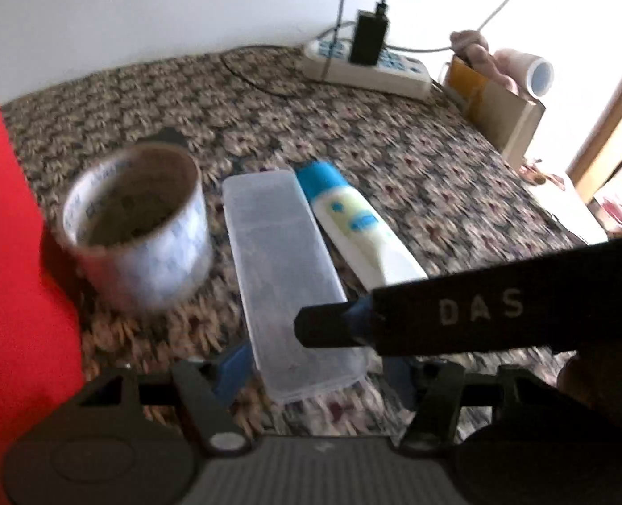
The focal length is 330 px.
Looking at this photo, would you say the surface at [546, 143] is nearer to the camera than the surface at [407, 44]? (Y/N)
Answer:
N
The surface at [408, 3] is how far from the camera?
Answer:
0.420 m
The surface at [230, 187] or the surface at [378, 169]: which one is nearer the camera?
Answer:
the surface at [230, 187]
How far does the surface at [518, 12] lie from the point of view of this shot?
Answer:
0.445 m
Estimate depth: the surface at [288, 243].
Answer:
0.176 m
